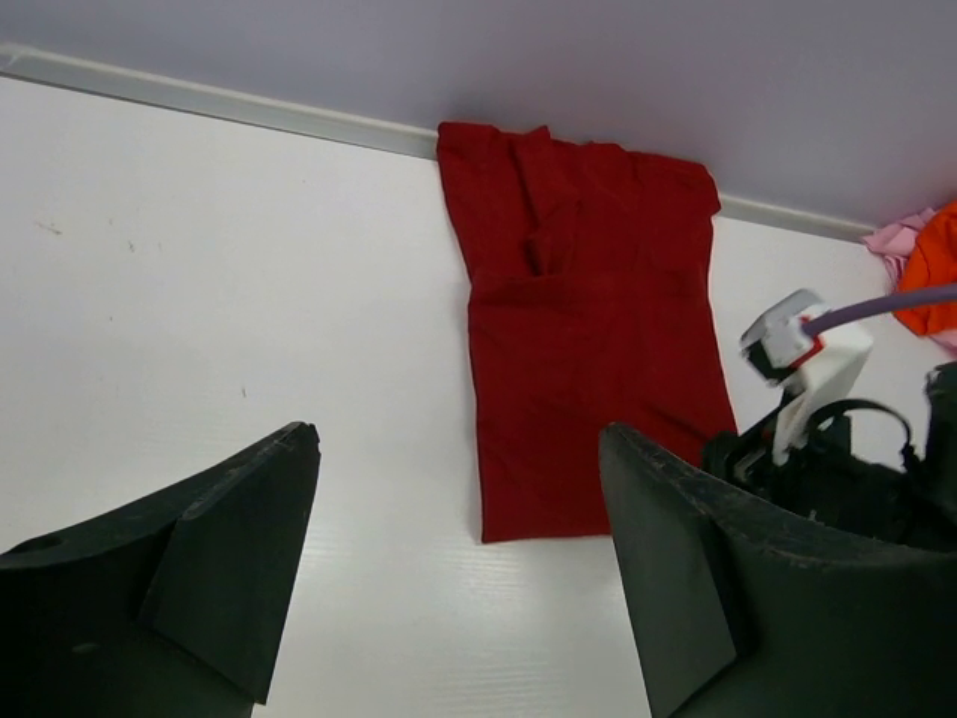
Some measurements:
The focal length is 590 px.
The red cloth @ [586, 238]: how far in front of the fingers, along the direction the hand points?
A) 13.6 centimeters
B) 8.5 centimeters
C) 21.7 centimeters
D) 34.7 centimeters
D) 34.7 centimeters
is the red cloth on the gripper's right side
A) No
B) Yes
B) Yes
